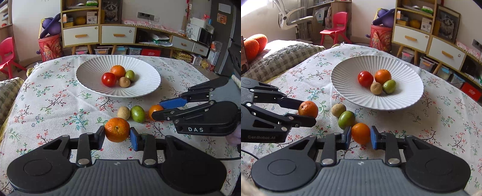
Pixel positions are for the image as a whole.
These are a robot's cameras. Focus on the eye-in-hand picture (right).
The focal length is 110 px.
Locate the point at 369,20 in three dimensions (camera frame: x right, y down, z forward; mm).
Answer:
(120, -1133, 1234)

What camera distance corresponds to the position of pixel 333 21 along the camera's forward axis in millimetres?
1230

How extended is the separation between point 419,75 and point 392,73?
0.111 m

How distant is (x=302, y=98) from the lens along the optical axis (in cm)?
23.8

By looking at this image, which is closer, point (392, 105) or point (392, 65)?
point (392, 105)

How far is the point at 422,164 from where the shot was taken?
0.157ft

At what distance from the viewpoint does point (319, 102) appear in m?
0.231

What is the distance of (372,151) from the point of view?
163 millimetres

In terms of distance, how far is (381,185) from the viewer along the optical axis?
39 millimetres

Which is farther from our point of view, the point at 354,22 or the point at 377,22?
the point at 354,22

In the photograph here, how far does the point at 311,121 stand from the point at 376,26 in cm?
122.7

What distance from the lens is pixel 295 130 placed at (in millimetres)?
180

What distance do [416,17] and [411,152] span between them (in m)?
1.335

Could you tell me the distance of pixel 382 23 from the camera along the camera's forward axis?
1.006m

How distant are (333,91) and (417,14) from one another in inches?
48.76

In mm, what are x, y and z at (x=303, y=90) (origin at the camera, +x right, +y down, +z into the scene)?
(-145, -31, 257)

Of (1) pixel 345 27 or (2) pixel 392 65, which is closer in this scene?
(2) pixel 392 65
